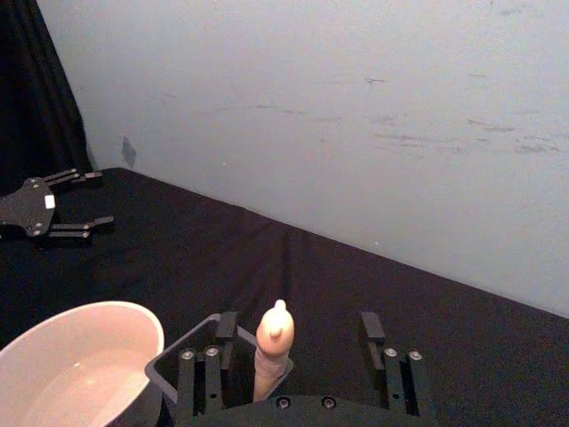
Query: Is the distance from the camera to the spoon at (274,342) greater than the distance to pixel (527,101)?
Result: no
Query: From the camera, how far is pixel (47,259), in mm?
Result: roughly 510 millimetres
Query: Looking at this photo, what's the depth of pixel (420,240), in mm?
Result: roughly 425 millimetres
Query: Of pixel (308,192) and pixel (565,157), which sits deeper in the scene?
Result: pixel (308,192)
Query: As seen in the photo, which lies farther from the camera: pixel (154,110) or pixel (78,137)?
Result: pixel (78,137)
